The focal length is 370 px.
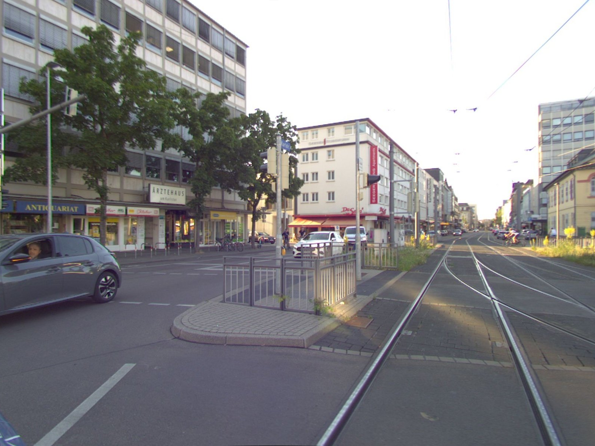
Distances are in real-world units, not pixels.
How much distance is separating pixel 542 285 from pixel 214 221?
78.2 feet

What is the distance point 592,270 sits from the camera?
50.5 ft

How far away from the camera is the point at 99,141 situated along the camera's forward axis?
59.5 feet

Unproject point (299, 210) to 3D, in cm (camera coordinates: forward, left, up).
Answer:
(5369, -27, 169)

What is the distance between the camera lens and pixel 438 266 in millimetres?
16852

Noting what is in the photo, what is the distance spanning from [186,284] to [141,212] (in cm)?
1493

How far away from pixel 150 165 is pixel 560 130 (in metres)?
83.4

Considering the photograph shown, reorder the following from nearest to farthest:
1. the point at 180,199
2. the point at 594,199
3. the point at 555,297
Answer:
1. the point at 555,297
2. the point at 180,199
3. the point at 594,199

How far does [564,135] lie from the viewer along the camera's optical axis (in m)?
79.2

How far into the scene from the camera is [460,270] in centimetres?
1494

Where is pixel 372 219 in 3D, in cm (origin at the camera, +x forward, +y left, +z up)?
(4762, -948, 40)

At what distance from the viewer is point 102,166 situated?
709 inches

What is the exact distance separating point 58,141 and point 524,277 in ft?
68.9

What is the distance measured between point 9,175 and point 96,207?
5.33 metres

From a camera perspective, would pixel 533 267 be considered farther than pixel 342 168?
No

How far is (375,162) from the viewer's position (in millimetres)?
49418

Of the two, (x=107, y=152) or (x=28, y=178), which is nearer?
(x=28, y=178)

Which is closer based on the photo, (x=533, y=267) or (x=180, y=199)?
(x=533, y=267)

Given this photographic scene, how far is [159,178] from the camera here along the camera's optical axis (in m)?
27.3

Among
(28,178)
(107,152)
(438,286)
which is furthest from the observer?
(107,152)

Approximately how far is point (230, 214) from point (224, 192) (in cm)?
409

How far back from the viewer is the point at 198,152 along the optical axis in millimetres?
21223

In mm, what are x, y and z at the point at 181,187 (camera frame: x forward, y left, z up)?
(29153, 9313, 2748)
